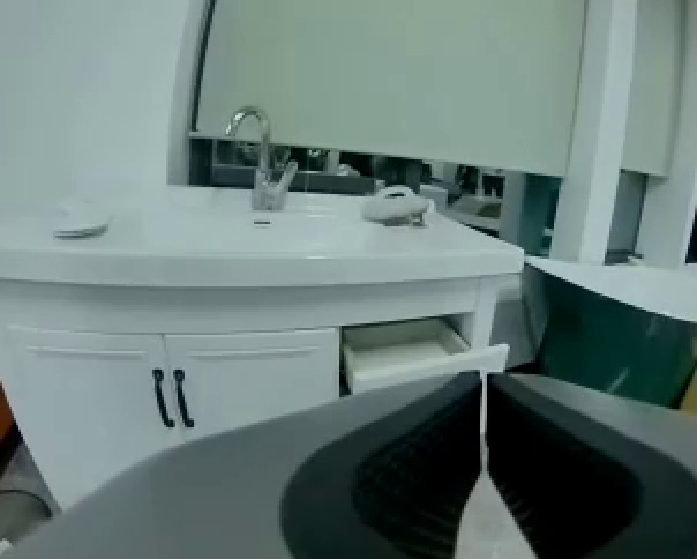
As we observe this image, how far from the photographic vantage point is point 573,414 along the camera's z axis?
0.221 feet

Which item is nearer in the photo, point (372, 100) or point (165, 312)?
point (165, 312)

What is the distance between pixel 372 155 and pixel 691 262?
8.771 ft

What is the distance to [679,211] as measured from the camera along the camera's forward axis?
156.7cm

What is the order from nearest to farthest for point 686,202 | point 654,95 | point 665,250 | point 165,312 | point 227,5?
point 165,312 < point 227,5 < point 654,95 < point 686,202 < point 665,250

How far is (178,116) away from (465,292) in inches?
36.82

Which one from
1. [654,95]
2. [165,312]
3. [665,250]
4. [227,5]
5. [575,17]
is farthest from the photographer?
[665,250]

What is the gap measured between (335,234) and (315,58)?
0.683 metres

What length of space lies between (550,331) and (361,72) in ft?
3.706

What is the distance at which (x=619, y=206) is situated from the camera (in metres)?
1.795

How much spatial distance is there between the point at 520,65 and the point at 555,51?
0.767 feet

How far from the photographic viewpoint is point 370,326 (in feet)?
2.712

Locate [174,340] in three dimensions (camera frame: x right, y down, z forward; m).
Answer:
(-0.297, 0.108, 0.624)

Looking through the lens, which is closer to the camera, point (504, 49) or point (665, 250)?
point (504, 49)

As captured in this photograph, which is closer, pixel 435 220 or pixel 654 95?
pixel 435 220

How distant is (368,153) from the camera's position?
123.1cm

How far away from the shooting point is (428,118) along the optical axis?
1.215 metres

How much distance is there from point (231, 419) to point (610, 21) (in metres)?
2.010

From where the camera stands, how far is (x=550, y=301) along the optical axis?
97.9 cm

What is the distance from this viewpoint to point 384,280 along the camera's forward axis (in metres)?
0.622

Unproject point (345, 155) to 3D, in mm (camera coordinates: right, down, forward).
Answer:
(-30, -466, 1316)

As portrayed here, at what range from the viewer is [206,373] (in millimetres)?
658

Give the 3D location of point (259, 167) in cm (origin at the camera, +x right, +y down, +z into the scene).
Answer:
(-24.3, -28.3, 92.6)
